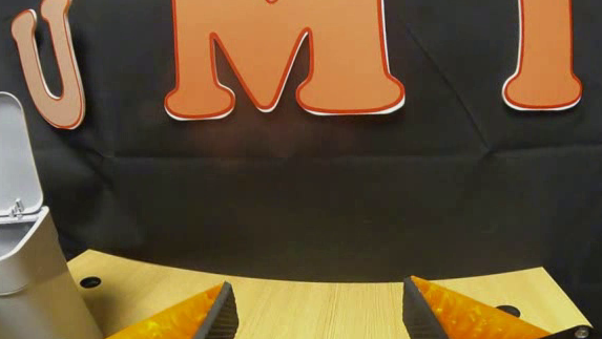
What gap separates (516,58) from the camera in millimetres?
387

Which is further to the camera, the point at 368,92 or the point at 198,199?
the point at 198,199

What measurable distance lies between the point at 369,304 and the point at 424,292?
1.571 feet

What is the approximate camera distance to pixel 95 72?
0.502m

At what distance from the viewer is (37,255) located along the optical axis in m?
0.288

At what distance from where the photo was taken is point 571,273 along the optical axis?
0.541 meters

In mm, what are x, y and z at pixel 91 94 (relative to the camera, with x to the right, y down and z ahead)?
(-391, -149, 520)

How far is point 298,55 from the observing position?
0.430 metres

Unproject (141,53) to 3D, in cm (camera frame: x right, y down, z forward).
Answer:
(-26.4, -21.1, 47.1)

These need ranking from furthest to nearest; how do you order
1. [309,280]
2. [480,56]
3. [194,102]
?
[309,280] → [194,102] → [480,56]

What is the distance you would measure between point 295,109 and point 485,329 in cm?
41.6

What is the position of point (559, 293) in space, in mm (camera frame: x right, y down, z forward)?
(489, 285, 457)

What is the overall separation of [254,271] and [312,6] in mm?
547

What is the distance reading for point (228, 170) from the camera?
53.3 centimetres

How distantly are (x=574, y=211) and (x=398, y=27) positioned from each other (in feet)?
1.660

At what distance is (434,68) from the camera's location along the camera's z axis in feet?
1.362

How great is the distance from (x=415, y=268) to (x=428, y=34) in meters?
0.460

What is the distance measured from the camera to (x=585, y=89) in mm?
379

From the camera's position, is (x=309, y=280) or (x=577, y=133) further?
(x=309, y=280)

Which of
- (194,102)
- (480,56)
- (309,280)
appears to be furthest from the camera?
(309,280)

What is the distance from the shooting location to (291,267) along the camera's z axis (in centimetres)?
61.7

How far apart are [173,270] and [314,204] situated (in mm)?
385
